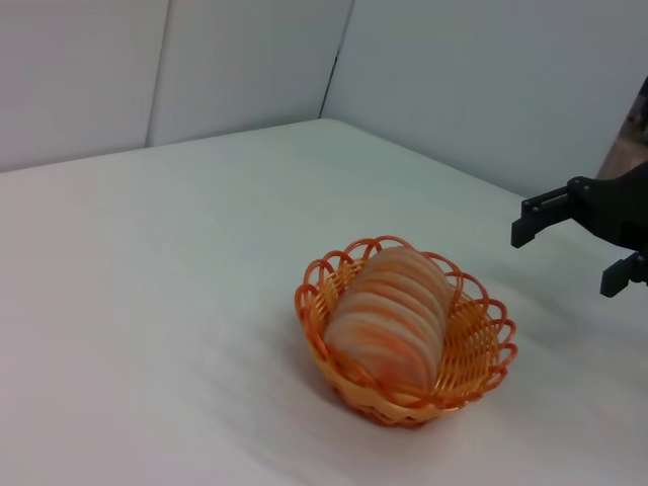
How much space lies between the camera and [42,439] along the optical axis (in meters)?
0.254

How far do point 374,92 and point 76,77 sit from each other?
18.40 inches

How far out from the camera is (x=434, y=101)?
32.10 inches

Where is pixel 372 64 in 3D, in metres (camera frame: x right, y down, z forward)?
(0.074, -0.244, 0.831)

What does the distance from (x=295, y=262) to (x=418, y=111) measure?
17.52 inches

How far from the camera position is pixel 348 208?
23.22 inches

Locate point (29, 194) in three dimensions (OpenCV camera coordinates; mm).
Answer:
(-199, -35, 431)

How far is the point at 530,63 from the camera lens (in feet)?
2.476

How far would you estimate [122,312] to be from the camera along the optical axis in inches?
13.57

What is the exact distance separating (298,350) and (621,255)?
0.496m

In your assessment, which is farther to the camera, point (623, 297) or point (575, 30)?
point (575, 30)

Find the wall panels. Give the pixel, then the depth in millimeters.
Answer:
[476,71], 782 millimeters

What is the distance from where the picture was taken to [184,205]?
488 millimetres

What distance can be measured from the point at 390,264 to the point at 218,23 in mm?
331

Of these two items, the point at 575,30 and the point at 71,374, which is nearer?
the point at 71,374

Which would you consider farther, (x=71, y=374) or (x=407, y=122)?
(x=407, y=122)

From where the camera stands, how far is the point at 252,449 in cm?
28.3

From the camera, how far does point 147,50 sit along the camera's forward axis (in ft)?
1.678
